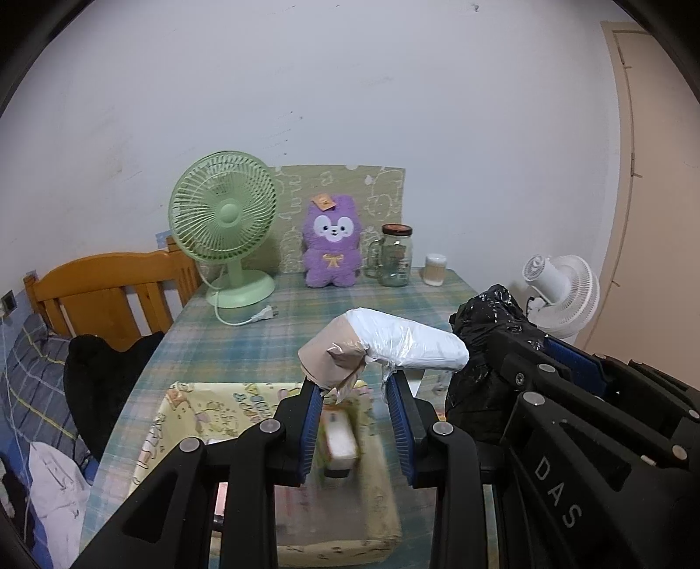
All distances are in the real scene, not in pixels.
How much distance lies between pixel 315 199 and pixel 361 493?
0.594m

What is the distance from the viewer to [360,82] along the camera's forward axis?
489mm

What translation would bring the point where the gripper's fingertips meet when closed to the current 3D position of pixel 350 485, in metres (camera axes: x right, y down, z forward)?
(-0.002, 0.144, 0.096)

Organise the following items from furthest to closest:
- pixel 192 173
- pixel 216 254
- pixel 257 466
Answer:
pixel 216 254
pixel 192 173
pixel 257 466

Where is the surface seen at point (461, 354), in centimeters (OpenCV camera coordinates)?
(5.2, 2.3, 12.1)

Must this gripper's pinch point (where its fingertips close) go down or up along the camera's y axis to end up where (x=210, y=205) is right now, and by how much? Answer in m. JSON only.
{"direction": "up", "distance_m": 0.209}

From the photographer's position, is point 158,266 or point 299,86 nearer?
point 299,86

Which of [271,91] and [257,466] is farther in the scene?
[271,91]

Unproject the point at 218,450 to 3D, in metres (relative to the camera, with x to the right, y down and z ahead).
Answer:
(-0.043, 0.046, 0.070)

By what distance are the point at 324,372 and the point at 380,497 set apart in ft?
0.374

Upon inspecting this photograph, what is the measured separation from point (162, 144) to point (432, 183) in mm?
730

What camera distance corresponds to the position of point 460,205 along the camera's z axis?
2.260ft

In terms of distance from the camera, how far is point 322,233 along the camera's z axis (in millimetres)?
593

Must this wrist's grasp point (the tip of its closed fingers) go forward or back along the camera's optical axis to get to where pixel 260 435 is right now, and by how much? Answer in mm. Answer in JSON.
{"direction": "back", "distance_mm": 58}

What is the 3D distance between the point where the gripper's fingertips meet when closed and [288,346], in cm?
32.8

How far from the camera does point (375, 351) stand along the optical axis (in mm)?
108

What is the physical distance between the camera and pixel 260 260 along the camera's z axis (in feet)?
2.238

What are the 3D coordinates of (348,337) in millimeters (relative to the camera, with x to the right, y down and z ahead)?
(-2, 12, 107)

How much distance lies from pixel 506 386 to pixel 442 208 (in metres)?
0.676

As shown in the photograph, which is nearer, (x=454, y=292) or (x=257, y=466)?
(x=257, y=466)

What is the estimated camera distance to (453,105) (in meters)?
0.538

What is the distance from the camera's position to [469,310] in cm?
14.9

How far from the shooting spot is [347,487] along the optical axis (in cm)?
22.6

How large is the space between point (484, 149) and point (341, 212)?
1.521 ft

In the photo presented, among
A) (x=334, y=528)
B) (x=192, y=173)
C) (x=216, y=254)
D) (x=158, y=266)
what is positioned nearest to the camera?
(x=334, y=528)

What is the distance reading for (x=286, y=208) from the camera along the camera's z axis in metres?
0.630

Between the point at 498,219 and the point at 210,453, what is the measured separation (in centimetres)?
88.2
